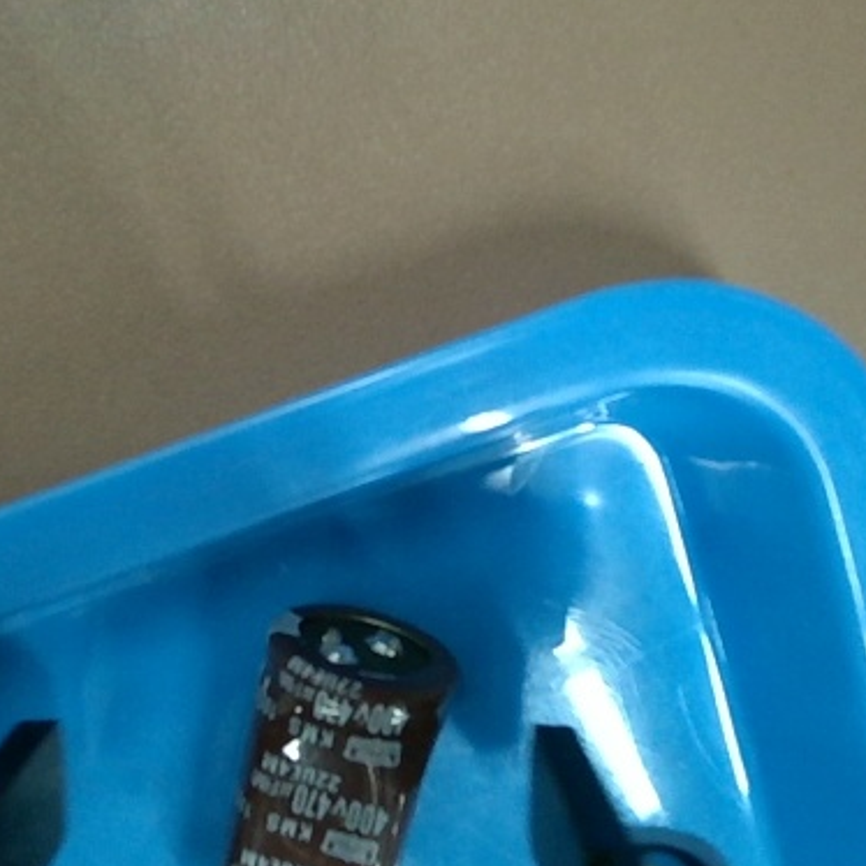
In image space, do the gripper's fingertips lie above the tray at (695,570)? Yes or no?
No.
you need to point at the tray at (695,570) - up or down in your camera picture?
Up.
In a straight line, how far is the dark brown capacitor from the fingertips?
About 3.9 cm.
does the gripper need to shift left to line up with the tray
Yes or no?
No.
